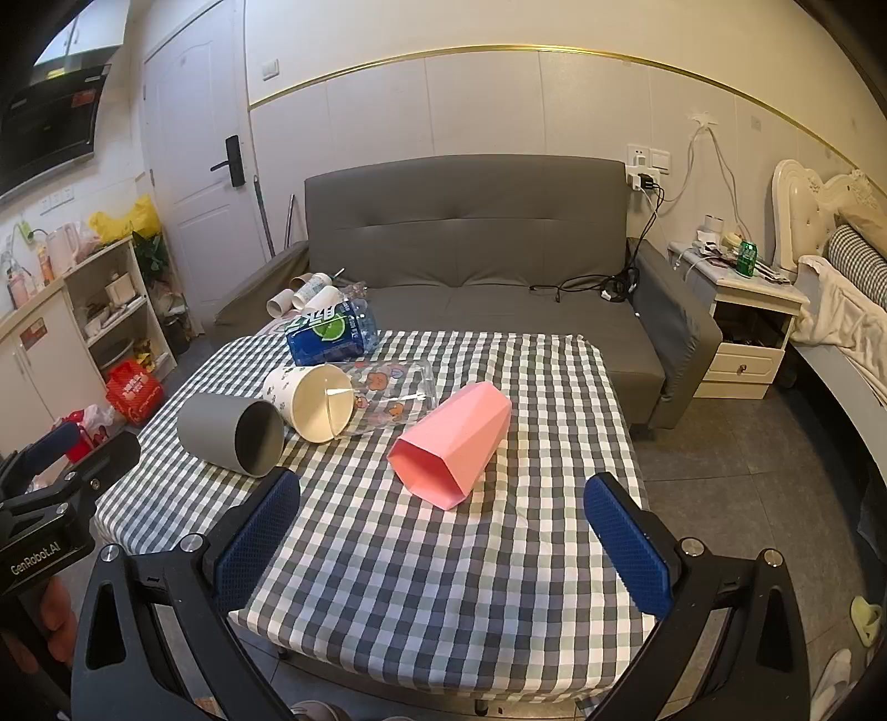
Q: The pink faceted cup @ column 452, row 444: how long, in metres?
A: I'd guess 0.111 metres.
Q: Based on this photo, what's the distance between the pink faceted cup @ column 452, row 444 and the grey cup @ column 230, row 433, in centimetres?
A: Around 18.2 centimetres, point to point.
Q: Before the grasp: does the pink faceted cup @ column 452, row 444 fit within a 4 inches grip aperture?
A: Yes
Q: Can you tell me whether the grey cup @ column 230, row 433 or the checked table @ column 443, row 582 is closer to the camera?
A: The checked table, by the look of it.
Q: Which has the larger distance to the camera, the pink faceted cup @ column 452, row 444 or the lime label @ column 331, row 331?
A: That would be the lime label.
